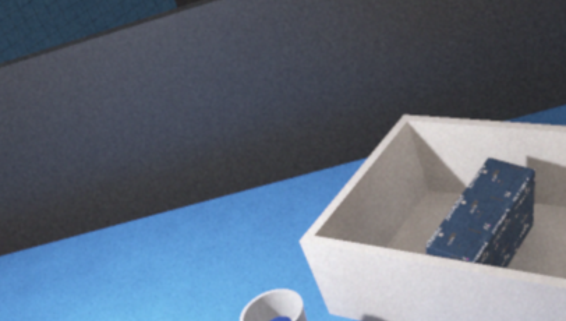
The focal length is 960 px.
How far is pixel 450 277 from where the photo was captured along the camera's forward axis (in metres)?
1.013

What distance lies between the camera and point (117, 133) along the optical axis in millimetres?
1538

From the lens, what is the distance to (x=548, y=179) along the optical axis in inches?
46.93

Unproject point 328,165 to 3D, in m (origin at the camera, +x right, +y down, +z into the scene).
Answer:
(0.074, 0.008, 1.561)

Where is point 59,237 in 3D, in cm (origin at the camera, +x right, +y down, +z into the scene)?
(-38.5, 13.3, 165.6)

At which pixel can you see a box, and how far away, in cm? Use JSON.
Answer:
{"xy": [488, 217], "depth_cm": 108.9}

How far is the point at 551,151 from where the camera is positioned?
1.162m

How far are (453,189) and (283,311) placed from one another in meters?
0.327

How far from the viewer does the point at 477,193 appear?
1.122 m

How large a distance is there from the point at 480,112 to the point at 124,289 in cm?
60.7

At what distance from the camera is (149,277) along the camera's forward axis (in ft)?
4.546

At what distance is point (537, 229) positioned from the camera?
118.7 centimetres

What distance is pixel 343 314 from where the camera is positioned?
3.856ft
